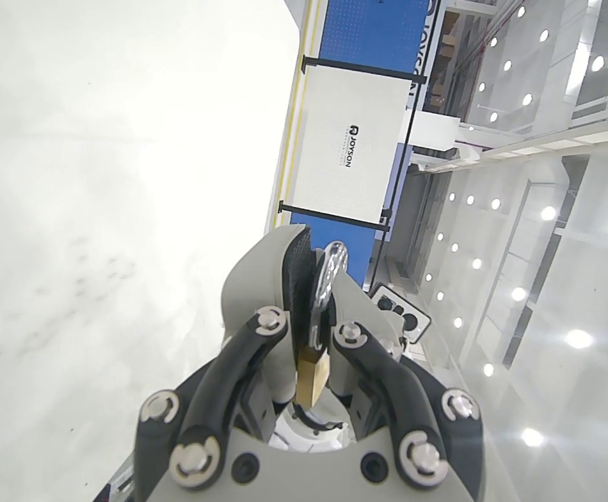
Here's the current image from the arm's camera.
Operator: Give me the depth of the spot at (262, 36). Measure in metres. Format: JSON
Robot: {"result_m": 0.40}
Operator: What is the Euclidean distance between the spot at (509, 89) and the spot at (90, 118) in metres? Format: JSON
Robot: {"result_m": 10.27}
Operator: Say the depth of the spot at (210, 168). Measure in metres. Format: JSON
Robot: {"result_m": 0.36}
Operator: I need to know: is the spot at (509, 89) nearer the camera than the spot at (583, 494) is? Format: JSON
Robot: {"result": false}
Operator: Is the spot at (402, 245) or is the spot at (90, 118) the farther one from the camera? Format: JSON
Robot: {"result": "spot at (402, 245)"}
